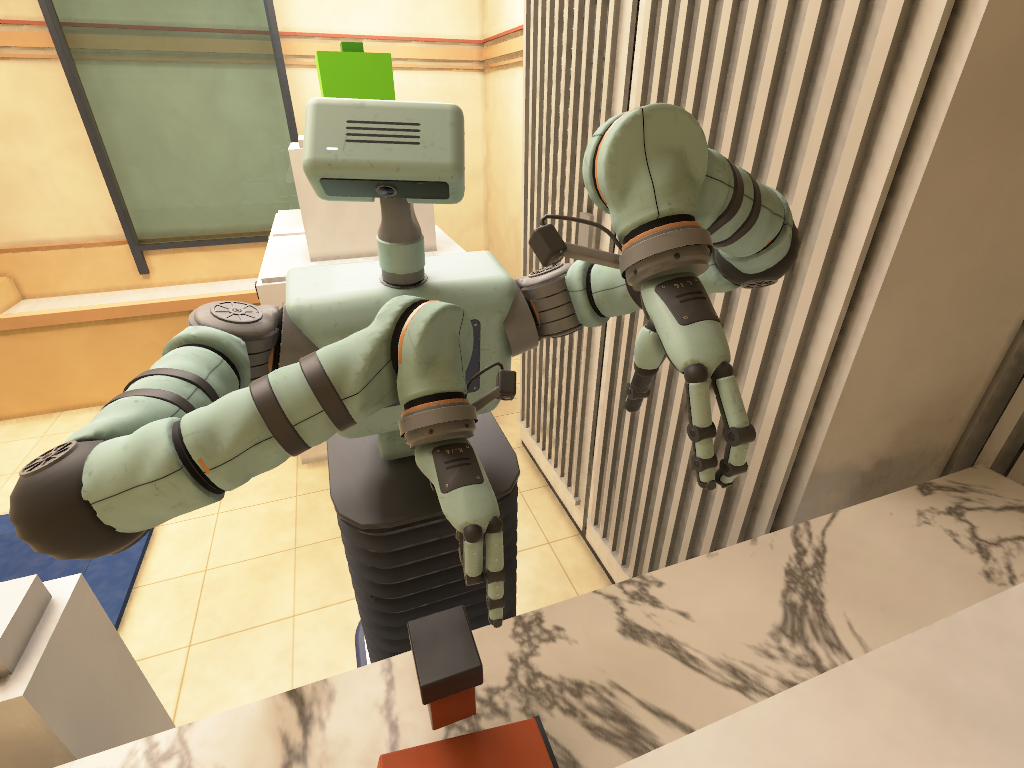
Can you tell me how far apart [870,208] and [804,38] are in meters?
0.268

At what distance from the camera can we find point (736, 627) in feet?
1.998

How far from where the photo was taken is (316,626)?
1572mm

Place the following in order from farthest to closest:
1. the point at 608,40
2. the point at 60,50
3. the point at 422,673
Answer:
the point at 60,50
the point at 608,40
the point at 422,673

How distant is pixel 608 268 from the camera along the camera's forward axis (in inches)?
27.12

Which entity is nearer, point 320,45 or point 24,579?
point 24,579

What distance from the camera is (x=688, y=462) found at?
3.754 ft

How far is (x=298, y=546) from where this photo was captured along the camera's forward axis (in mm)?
1858

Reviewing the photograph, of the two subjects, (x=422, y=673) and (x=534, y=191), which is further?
(x=534, y=191)

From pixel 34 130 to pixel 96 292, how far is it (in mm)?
1124

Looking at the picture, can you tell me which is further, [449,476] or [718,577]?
[718,577]

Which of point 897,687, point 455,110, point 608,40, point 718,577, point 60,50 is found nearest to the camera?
point 897,687

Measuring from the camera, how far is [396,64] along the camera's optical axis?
392.7 centimetres

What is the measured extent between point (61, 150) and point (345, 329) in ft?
14.409

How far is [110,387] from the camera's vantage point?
8.886 feet

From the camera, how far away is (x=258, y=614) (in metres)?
1.609

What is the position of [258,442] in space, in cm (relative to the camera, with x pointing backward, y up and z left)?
(-37.0, -4.4, 19.0)

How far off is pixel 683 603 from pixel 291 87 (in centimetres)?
447.1

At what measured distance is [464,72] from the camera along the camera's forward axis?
413.2cm

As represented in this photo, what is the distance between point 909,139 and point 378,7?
4.275 meters

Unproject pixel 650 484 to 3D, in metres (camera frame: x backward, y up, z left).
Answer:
(-1.325, -0.269, -0.371)

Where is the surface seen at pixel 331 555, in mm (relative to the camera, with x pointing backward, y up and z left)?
(-1821, -630, 664)

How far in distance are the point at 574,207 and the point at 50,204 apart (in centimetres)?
422.9
